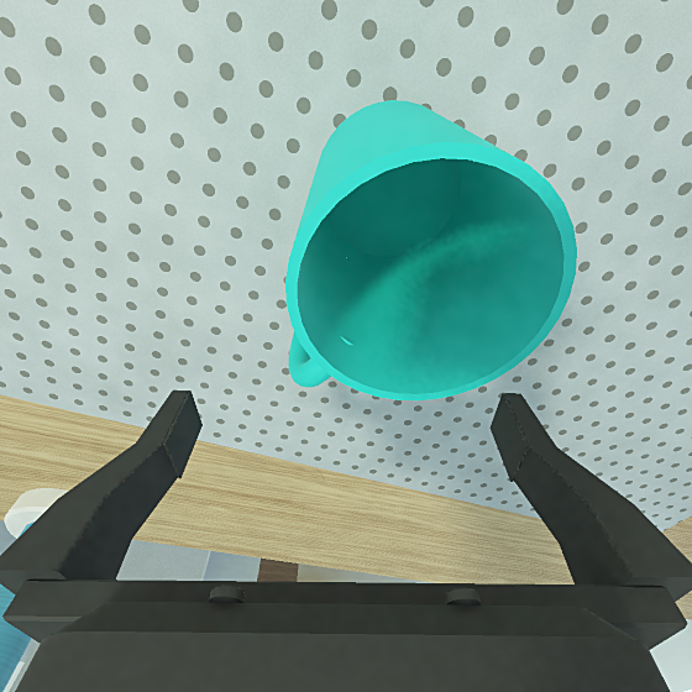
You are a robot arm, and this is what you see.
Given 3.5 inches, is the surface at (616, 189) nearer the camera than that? no
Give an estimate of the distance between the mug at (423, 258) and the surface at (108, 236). 6.6 inches
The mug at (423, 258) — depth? 7.5 inches
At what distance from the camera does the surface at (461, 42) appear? 6.0 inches
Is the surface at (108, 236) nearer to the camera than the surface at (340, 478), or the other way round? the surface at (108, 236)
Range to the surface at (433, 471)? 12.9 inches
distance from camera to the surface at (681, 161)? 7.0 inches
